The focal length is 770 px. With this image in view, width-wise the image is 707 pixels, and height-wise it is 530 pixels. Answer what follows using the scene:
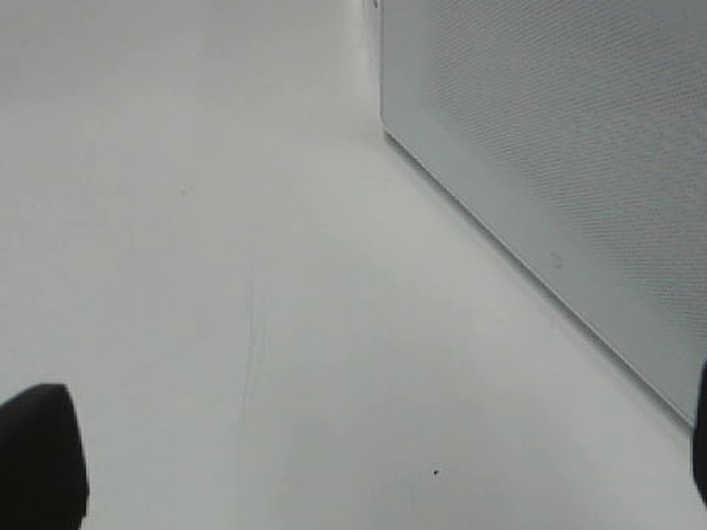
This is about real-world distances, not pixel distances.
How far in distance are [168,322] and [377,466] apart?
0.152 m

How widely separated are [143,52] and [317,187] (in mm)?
216

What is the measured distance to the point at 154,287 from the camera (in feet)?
1.569

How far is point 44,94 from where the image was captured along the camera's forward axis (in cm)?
60.2

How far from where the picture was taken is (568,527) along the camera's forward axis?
375 mm

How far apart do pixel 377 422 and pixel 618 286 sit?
5.72 inches

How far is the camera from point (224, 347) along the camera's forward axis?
17.69 inches

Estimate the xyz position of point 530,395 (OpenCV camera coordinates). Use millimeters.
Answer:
(97, 71, 420)

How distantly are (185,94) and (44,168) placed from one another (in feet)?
0.381

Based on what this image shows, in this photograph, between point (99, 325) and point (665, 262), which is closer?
point (665, 262)

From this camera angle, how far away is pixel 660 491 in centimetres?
38.4

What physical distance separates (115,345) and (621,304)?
0.924 feet

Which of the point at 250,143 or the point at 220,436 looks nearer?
the point at 220,436

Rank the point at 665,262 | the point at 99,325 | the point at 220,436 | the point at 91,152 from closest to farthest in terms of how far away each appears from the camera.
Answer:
1. the point at 665,262
2. the point at 220,436
3. the point at 99,325
4. the point at 91,152

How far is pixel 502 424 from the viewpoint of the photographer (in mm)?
411

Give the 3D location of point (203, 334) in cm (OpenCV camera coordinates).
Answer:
(-8.7, 4.0, 45.5)

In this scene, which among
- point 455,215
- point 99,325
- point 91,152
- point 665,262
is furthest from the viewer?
point 91,152

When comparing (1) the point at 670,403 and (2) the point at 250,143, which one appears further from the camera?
(2) the point at 250,143

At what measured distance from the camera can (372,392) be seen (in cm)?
42.6

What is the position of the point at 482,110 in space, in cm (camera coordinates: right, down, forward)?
(7.2, -8.7, 42.7)

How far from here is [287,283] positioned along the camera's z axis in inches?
18.79

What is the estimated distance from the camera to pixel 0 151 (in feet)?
1.843

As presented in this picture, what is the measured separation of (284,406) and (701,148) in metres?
0.246
